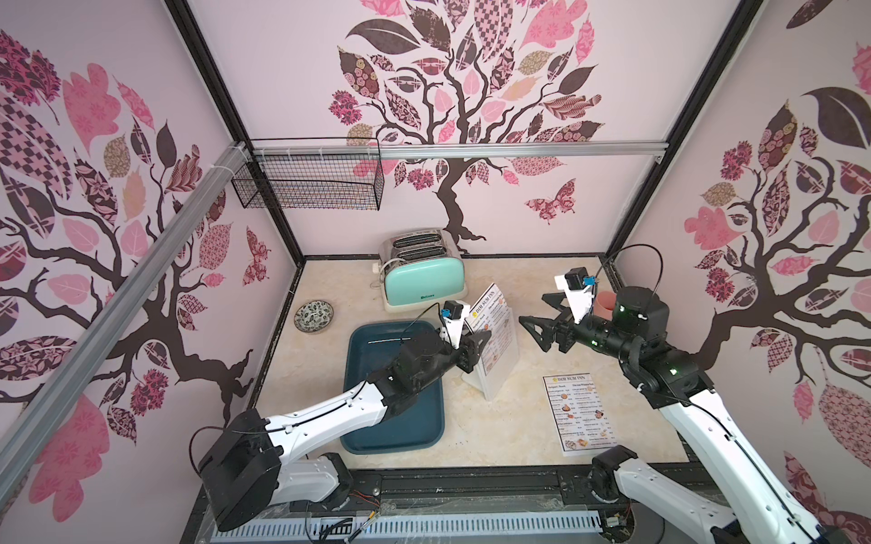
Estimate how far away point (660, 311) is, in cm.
46.6
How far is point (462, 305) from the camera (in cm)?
64.2
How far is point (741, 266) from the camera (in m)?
0.742
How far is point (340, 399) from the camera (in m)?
0.519
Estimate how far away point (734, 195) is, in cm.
76.0
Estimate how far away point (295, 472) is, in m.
0.530
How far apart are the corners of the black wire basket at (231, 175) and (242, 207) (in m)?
0.083
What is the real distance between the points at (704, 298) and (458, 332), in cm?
65.2
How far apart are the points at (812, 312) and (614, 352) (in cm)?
40.5
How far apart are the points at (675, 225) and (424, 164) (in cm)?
74.0
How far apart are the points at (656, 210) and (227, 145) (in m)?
1.279
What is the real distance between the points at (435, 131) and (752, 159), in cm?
74.5
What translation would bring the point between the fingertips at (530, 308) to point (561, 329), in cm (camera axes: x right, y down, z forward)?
2.7, 3.0, -9.7
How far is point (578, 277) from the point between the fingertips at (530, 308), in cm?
14.4
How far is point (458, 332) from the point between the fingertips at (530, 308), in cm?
15.4
